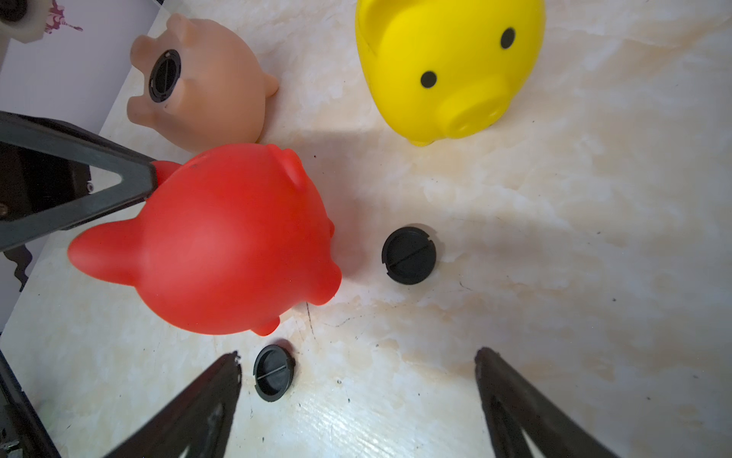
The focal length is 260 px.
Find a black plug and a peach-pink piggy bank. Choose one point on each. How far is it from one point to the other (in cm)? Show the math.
Black plug: pixel (166, 76), depth ≈ 22.0 cm
Peach-pink piggy bank: pixel (214, 99), depth ≈ 21.7 cm
Offset in the image plane ≈ 4.7 cm
Depth offset = 22.0 - 21.7 = 0.3 cm
Total distance = √(offset in the image plane² + depth offset²) = √(4.7² + 0.3²) = 4.7 cm
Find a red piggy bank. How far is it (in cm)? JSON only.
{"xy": [237, 237], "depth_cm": 11.9}
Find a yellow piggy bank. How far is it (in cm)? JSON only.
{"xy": [448, 60], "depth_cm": 12.3}
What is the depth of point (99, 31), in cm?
52.7
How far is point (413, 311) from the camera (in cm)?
17.3
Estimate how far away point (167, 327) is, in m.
0.270
